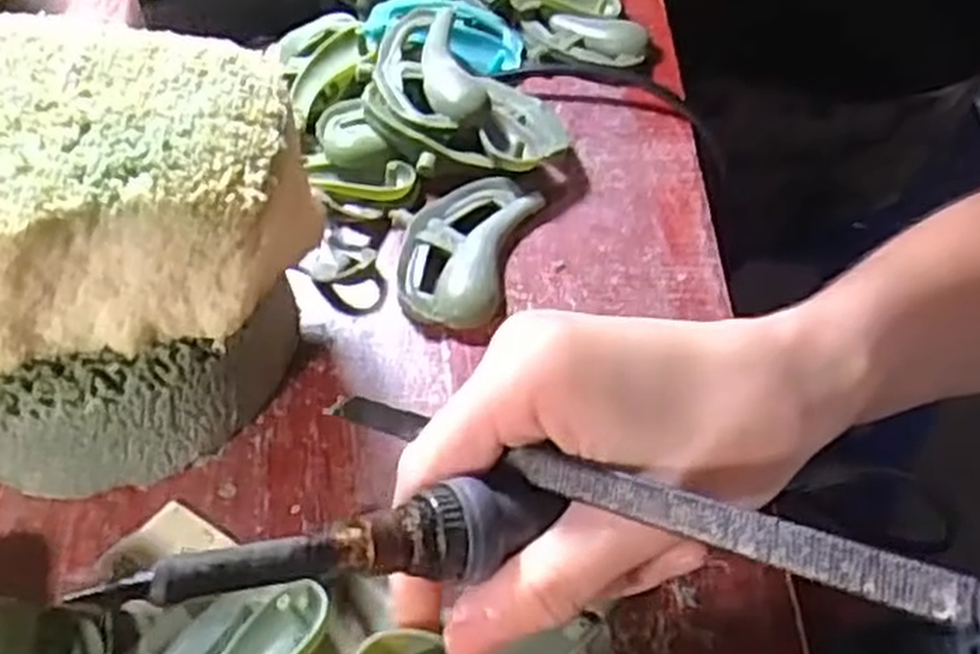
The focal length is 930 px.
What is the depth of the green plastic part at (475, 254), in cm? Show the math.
Endpoints: (494, 177), (435, 331)
True span ≈ 5.9 cm
Span in the image = √((494 − 435)² + (331 − 177)²) = 165 px
Depth = focal length × true span / span in the image = 930 × 5.9 / 165 = 33.3 cm
